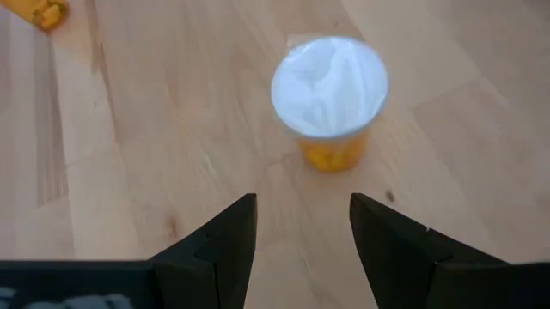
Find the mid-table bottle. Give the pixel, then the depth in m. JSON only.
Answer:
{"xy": [331, 94], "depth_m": 0.107}

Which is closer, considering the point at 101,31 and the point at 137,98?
the point at 137,98

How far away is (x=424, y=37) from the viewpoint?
175mm

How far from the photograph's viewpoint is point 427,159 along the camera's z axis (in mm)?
153

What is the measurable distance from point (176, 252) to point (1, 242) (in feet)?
0.745

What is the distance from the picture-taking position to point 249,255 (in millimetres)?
89

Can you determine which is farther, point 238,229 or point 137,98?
point 137,98

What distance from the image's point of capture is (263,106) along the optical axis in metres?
0.185

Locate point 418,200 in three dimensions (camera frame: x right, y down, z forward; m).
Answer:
(0.076, 0.024, 0.148)

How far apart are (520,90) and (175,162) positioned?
21.0 centimetres

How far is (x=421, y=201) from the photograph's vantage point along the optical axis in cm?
14.7

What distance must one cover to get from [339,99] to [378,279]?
0.063 m

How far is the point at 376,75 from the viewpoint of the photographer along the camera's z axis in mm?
107

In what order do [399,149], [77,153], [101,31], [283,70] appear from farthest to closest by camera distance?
[101,31] → [77,153] → [399,149] → [283,70]

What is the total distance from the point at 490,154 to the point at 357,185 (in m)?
0.071

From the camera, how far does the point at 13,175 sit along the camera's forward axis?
215 millimetres

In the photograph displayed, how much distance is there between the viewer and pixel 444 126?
156mm

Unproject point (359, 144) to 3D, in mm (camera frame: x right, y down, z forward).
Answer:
(43, -6, 142)
